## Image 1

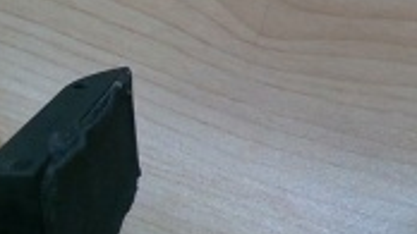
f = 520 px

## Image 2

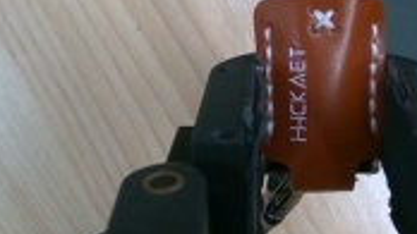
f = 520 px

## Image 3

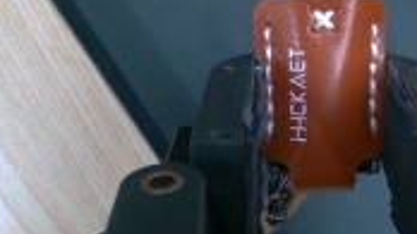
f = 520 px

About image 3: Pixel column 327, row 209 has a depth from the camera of 0.20 meters.
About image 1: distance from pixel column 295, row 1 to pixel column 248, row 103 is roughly 0.04 meters
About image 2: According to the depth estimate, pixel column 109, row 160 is 0.24 meters from the camera.
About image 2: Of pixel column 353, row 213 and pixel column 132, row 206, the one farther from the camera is pixel column 353, row 213.
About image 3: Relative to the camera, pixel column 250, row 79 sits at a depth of 0.09 meters.
